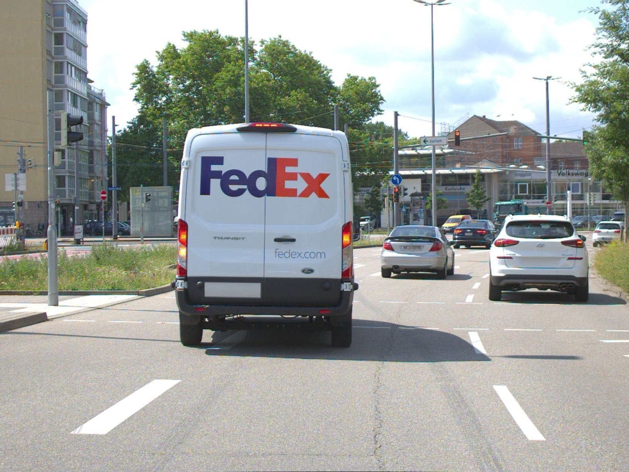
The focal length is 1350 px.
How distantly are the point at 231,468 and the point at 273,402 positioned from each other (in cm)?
280

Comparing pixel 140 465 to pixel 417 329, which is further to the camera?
pixel 417 329

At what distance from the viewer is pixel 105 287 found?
1035 inches

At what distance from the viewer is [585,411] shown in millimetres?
10812

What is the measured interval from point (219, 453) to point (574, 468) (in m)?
2.27

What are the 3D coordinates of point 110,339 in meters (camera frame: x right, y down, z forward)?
(-2.51, 1.26, 16.59)

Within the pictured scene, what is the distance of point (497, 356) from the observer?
15088 mm

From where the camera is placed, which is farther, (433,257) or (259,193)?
(433,257)

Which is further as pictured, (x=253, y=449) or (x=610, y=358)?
(x=610, y=358)

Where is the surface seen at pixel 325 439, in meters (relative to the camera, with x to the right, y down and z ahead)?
(0.07, 1.39, 9.29)

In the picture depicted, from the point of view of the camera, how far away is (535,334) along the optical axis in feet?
59.2

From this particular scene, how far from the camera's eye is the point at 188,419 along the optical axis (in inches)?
399

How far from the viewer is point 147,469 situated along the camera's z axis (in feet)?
26.9

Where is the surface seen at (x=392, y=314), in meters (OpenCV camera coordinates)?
(1.25, 1.25, 21.51)

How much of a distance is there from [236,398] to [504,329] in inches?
323

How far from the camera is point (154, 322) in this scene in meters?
19.3

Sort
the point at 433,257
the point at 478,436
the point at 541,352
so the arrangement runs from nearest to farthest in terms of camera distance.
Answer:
the point at 478,436, the point at 541,352, the point at 433,257

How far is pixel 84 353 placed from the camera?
49.0ft

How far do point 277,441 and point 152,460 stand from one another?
1.03m

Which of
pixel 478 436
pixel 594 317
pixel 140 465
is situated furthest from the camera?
pixel 594 317

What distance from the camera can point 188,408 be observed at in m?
10.6

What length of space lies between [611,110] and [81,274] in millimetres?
12131

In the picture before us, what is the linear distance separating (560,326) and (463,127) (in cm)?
5460
